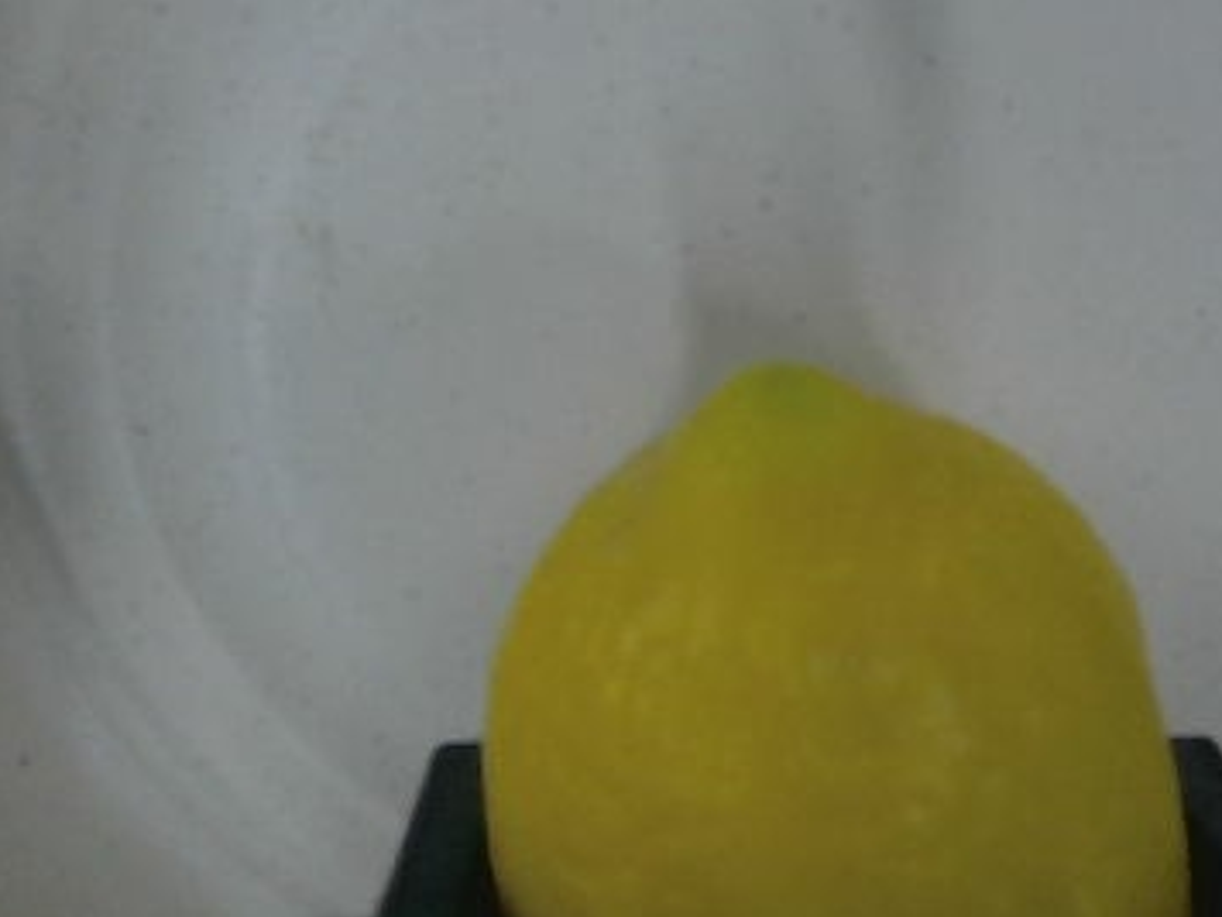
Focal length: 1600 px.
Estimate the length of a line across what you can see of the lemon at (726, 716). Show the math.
Physical span: about 5.4 cm
Edges: (489, 716), (1158, 716)
Span in the image = 1158 - 489 = 669 px
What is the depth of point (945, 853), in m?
0.113
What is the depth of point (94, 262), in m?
0.156
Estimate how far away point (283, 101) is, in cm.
15.3
